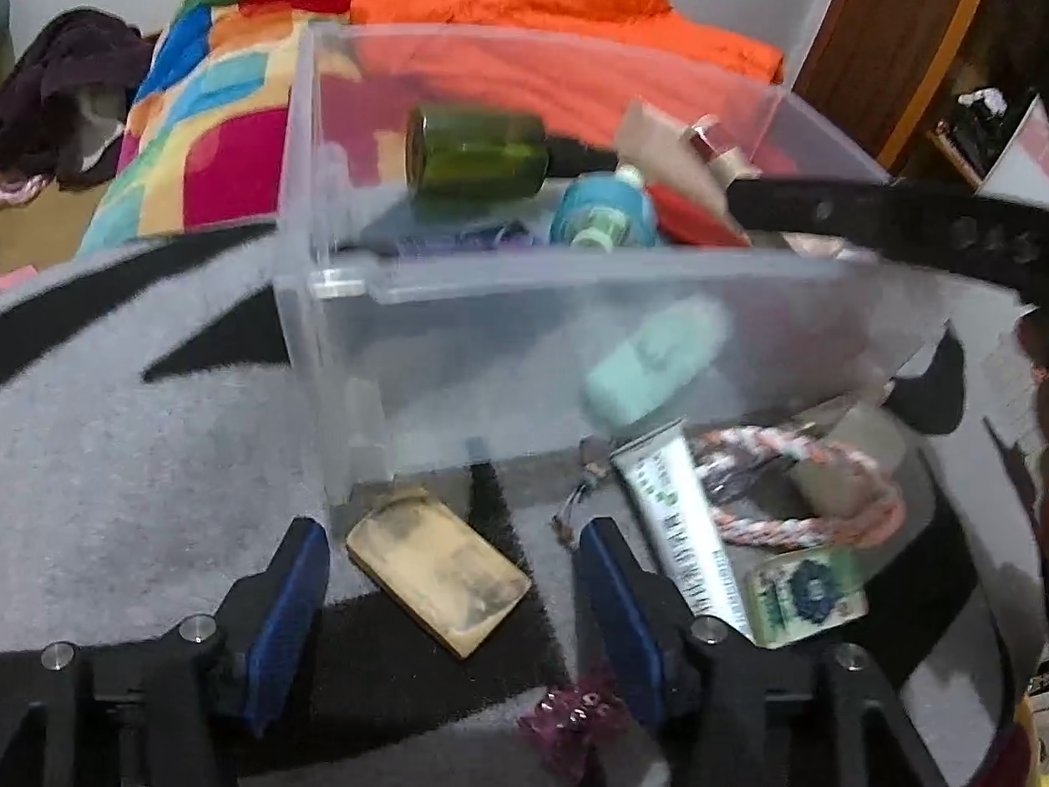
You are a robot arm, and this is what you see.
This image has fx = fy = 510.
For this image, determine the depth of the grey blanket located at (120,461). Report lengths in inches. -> 4.7 inches
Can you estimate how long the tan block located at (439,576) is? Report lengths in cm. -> 4.0 centimeters
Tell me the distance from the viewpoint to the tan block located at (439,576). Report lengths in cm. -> 11.0 centimeters
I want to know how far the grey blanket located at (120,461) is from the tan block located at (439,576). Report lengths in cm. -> 9.3 centimeters
